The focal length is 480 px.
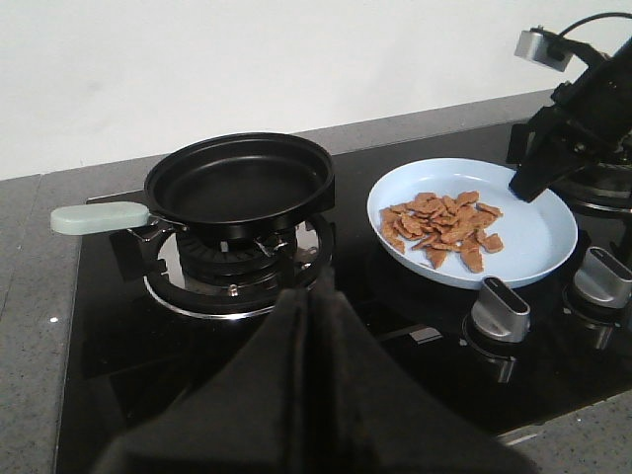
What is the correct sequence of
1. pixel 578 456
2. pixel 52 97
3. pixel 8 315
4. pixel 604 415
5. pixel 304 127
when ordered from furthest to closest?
pixel 304 127 > pixel 52 97 > pixel 8 315 > pixel 604 415 > pixel 578 456

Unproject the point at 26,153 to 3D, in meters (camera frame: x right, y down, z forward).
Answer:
(-0.366, -0.077, 0.614)

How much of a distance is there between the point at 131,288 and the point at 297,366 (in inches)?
15.26

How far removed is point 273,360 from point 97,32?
0.594m

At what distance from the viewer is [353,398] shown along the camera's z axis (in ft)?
0.234

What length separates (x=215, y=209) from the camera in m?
0.428

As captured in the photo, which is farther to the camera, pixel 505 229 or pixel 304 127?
pixel 304 127

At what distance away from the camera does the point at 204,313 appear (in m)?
0.393

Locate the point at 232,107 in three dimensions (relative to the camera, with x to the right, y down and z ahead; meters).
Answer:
(-0.116, -0.149, 0.669)

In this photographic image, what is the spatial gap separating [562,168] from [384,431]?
1.471 feet

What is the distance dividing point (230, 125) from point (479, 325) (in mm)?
453

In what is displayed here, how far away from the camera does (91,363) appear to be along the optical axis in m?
0.365

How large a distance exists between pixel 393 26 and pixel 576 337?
19.12 inches

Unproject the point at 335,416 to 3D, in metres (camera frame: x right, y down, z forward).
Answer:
(0.003, 0.030, 0.074)

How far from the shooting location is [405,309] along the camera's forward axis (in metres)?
0.398

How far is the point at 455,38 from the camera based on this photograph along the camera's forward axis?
0.726 metres

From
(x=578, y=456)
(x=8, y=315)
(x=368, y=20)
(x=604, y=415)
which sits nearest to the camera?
(x=578, y=456)

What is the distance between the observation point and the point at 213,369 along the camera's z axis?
35.4cm

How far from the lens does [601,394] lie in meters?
0.328

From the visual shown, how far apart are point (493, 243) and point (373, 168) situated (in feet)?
0.681

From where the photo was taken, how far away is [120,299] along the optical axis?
0.423 metres

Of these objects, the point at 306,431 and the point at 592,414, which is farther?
the point at 592,414

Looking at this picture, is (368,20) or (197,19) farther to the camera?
(368,20)
